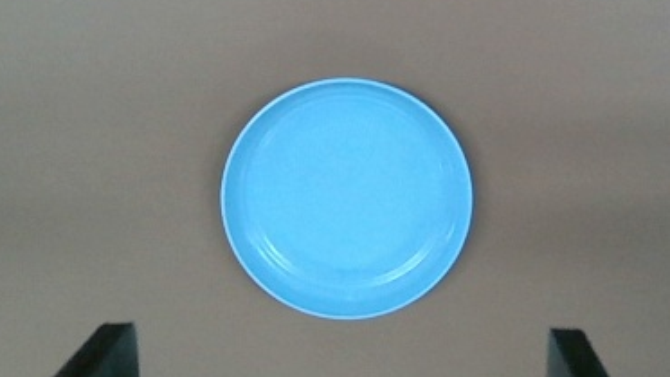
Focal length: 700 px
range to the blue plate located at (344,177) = 0.567 metres
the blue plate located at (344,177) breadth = 0.199 metres
